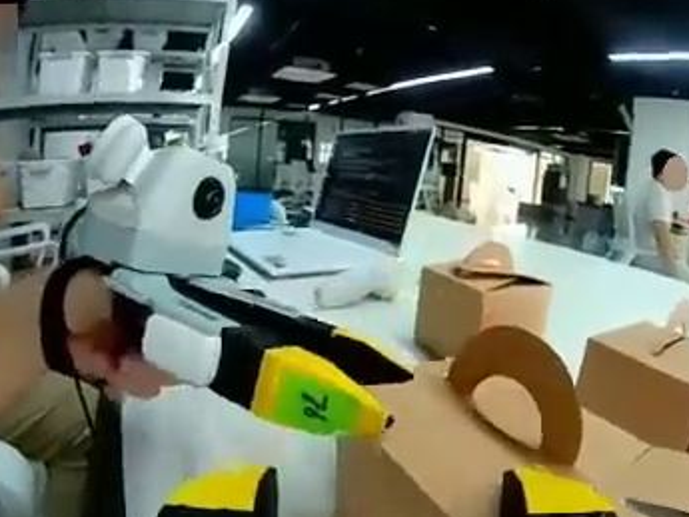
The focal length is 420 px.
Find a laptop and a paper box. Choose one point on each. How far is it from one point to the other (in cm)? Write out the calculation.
Laptop: pixel (370, 188), depth ≈ 83.4 cm
Paper box: pixel (468, 294), depth ≈ 36.3 cm
Difference in the image plane ≈ 21.9 cm
Depth difference = 83.4 - 36.3 = 47.1 cm
Distance = √(difference in the image plane² + depth difference²) = √(21.9² + 47.1²) = 51.9 cm
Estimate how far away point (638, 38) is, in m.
2.949
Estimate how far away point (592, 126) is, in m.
4.800
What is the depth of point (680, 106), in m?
3.793
